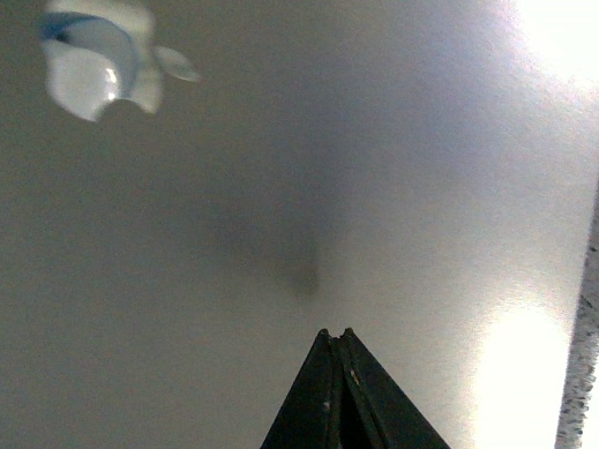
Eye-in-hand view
So how far away from us is the surface at (586, 13) in this picture? Answer: It's 9.5 centimeters away.
The surface at (358, 352) is how far from the camera? Answer: About 8.7 centimeters from the camera.
Camera-to-surface at (477, 390) range? Answer: It's 12.4 centimeters away.
Which sits in front relative to the camera, the surface at (145, 296) or the surface at (404, 189)? Answer: It looks like the surface at (404, 189) is nearer.
Report the depth value at the surface at (488, 313). Answer: The camera is 11.7 centimeters from the surface at (488, 313).
Judge whether the surface at (267, 68) lies more than 30 centimeters away from the camera. Answer: No.
